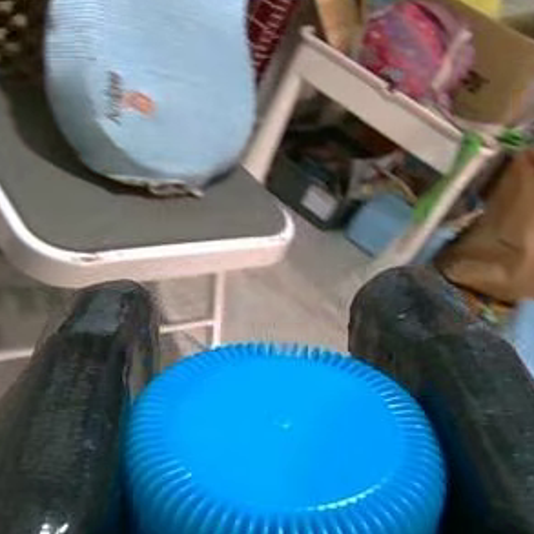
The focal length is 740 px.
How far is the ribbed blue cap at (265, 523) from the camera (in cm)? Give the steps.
Actual size ≈ 2.7 cm
Endpoints: (130, 520), (438, 529)
Apparent size = √((438 - 130)² + (529 - 520)²) = 308 px
Distance from the camera = focal length · actual size / apparent size = 740 · 2.7 / 308 = 6.5 cm
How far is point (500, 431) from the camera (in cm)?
6.5
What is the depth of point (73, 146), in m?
0.84
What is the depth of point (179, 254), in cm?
82.0
